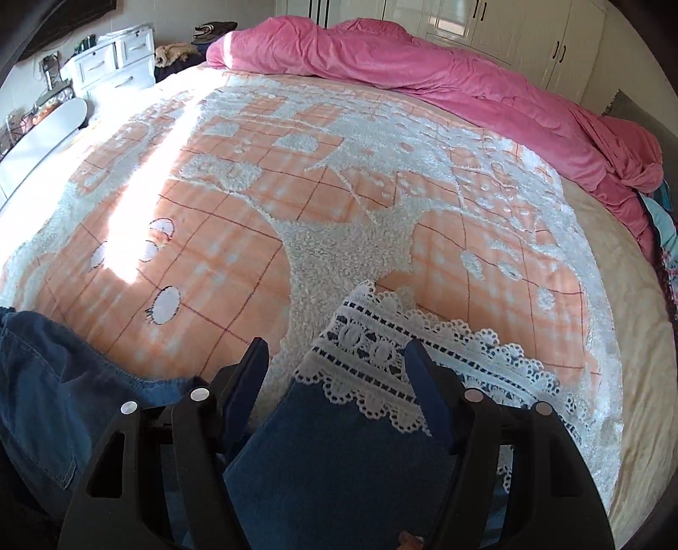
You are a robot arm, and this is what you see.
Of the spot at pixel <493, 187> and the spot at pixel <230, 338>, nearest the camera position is the spot at pixel <230, 338>.
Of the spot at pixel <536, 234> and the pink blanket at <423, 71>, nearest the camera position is the spot at pixel <536, 234>.
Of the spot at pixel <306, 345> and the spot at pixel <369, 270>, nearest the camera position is the spot at pixel <306, 345>.
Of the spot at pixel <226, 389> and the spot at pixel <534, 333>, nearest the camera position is the spot at pixel <226, 389>.
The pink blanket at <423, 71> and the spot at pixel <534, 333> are 59.3 centimeters apart.
